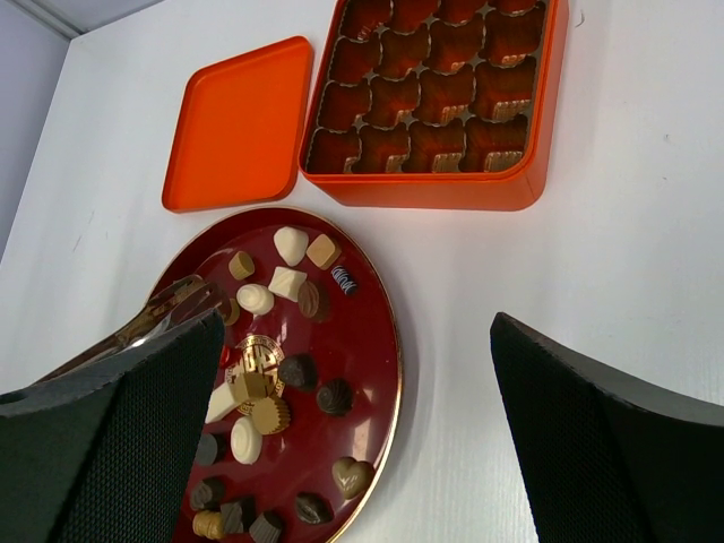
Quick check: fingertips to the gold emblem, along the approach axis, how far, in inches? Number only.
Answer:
4.4
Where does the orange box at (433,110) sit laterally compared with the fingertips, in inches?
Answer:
right by 2.2
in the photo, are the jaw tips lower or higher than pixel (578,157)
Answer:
lower
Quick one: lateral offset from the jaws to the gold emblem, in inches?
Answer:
left by 3.4
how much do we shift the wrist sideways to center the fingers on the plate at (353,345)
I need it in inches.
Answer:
left by 0.2
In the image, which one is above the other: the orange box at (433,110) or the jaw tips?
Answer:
the orange box at (433,110)
